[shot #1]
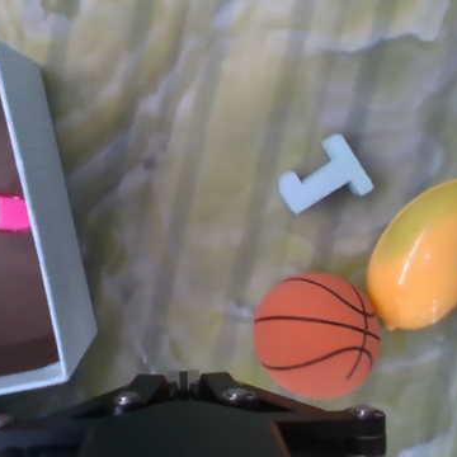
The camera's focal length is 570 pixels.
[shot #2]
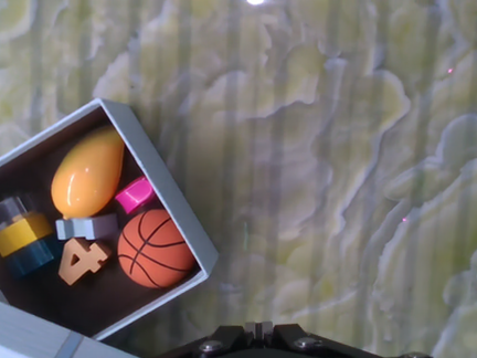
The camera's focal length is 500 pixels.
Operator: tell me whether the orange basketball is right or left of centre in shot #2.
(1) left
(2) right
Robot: 1
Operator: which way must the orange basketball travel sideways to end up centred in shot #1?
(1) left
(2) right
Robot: 1
